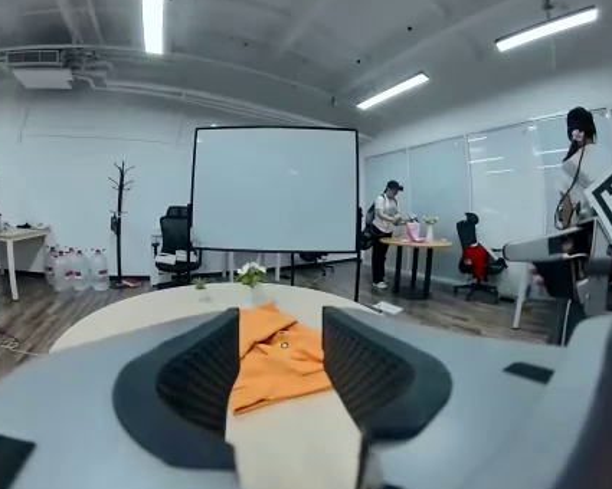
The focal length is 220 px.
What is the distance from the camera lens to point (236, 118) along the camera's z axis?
3170mm

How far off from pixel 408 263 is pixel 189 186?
12.534ft

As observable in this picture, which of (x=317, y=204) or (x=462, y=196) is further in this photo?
(x=462, y=196)

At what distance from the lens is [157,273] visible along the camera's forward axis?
8.524 ft

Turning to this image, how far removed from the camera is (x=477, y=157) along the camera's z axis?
275.5 cm

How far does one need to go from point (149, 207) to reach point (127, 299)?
2.567m

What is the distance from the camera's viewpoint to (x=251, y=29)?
205.5cm

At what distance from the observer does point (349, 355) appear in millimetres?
90

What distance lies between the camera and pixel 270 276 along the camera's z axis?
363.4 cm

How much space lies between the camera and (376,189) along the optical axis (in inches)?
170.46

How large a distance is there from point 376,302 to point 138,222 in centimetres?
339.7

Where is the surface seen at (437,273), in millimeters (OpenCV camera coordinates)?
(2185, 546, 3456)

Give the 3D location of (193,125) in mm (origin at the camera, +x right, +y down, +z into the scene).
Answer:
(-1770, -1847, 2799)

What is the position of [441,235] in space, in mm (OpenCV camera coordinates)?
(2237, -90, 3363)

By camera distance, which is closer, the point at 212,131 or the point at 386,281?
the point at 212,131

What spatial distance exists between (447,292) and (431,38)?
3.535m

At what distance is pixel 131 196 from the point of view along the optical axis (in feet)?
8.016

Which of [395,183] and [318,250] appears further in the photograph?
[395,183]

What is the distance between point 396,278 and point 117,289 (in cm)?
380.6

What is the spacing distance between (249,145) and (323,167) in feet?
1.772

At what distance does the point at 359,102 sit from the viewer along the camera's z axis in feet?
9.527
